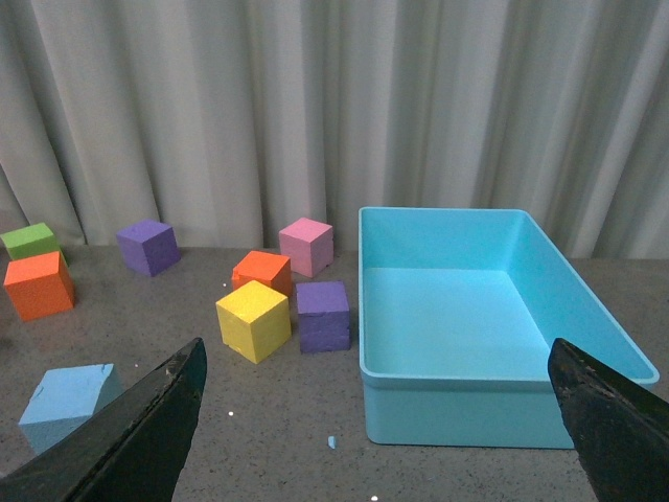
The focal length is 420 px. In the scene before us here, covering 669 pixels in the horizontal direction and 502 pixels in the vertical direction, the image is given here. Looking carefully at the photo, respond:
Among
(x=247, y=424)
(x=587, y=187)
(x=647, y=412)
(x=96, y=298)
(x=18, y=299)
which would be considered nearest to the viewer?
(x=647, y=412)

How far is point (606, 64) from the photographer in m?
0.59

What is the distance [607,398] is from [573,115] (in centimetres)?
64.2

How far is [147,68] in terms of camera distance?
58.9 centimetres

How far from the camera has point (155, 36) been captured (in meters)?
0.56

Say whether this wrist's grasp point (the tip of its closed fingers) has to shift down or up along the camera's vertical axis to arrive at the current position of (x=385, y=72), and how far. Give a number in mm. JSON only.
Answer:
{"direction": "up", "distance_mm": 278}

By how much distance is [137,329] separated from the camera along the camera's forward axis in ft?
1.74

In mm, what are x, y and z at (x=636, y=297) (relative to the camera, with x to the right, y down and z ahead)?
(435, 60, 596)

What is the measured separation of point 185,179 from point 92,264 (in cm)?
20.7

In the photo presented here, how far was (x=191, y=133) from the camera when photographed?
614 mm

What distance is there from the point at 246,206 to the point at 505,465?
19.93 inches

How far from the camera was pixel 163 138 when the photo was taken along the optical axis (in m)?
0.64

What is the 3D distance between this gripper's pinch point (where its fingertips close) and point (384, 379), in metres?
0.24

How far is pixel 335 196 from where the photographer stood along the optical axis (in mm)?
706

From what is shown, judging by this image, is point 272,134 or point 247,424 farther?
point 272,134

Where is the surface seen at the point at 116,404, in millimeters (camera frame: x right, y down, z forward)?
(-40, 27, 75)

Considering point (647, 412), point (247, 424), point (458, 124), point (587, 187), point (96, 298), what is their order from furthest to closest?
point (587, 187) > point (458, 124) > point (96, 298) > point (247, 424) > point (647, 412)

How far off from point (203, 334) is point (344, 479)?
0.26 metres

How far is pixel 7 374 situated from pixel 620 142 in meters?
0.86

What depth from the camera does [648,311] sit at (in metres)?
0.57

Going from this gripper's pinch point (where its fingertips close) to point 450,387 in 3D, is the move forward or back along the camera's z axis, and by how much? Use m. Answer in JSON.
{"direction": "forward", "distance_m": 0.228}

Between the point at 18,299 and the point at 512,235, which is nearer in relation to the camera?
the point at 18,299

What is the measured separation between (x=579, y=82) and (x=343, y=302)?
455 mm

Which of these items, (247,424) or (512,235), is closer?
(247,424)

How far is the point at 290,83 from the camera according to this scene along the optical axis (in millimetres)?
581

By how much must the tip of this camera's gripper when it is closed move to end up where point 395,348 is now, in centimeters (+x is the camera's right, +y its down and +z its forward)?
(6.4, 8.7, 39.3)

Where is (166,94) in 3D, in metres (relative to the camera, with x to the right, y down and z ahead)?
(-0.244, -0.234, 0.599)
